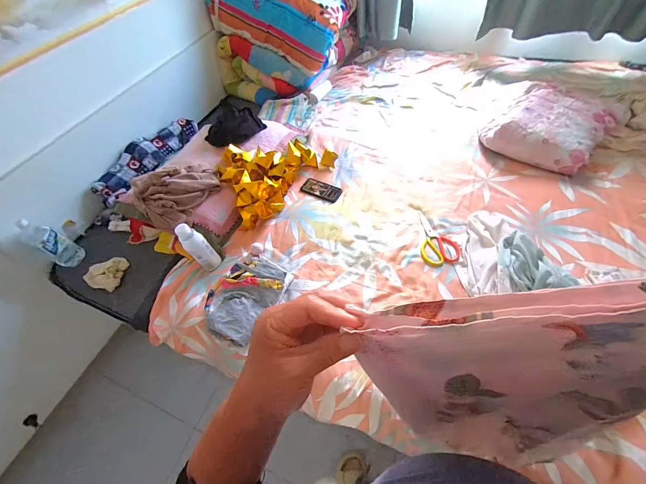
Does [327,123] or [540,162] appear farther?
[327,123]

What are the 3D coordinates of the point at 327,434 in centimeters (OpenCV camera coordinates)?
(1.9, 75.6, 114.2)

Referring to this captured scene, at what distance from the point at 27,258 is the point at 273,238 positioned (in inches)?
30.06

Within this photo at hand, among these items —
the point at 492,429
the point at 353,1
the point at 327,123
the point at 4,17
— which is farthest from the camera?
the point at 353,1

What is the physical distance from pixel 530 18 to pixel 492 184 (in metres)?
1.100

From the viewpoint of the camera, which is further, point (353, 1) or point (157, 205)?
point (353, 1)

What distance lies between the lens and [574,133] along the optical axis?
3.432 ft

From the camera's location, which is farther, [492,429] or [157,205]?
[157,205]

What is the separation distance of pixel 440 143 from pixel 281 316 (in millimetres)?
1215

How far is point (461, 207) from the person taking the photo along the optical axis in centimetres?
100.7

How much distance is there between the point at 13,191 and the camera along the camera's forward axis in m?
0.921

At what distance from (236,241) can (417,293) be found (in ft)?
2.011

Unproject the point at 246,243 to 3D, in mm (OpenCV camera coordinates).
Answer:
(-268, 6, 1020)

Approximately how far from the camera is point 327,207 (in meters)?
1.055

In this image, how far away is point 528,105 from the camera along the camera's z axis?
3.624 ft

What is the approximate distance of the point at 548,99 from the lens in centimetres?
114.0

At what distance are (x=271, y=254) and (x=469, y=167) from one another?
0.800m

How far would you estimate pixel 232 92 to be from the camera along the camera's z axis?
1548 millimetres

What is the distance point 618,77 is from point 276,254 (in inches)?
71.74

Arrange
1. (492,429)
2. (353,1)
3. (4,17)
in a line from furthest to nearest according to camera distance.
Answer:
(353,1)
(4,17)
(492,429)

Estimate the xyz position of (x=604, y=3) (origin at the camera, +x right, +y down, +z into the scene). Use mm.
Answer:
(1281, -1083, 1325)

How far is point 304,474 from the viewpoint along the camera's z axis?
1075 mm

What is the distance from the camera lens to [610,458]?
0.578m
